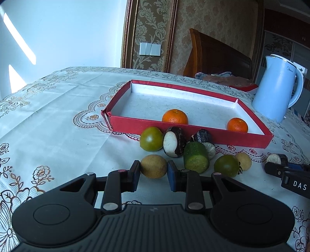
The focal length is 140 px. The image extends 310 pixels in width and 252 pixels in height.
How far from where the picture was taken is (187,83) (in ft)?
1.815

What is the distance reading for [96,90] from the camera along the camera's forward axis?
377 millimetres

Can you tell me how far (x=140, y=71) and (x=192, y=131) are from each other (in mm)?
508

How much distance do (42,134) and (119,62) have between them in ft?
2.632

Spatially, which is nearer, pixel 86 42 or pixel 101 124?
pixel 101 124

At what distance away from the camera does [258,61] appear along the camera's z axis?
2.373 metres

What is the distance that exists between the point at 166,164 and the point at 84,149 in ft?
0.390

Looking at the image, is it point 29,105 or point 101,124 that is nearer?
point 101,124

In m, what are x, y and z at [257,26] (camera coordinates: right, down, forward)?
(1.979, -1.959, 1.696)

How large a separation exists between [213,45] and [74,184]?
1.605m

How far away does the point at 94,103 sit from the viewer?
306 millimetres

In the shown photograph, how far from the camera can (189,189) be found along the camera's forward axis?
0.075 metres

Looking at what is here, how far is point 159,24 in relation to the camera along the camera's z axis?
2.783ft

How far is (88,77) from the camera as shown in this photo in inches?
18.78

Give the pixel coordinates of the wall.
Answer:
(18, 49)

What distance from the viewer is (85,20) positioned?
62.1cm

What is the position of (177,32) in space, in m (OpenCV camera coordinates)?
(0.206, -0.817, 1.021)

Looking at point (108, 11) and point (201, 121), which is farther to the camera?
point (108, 11)
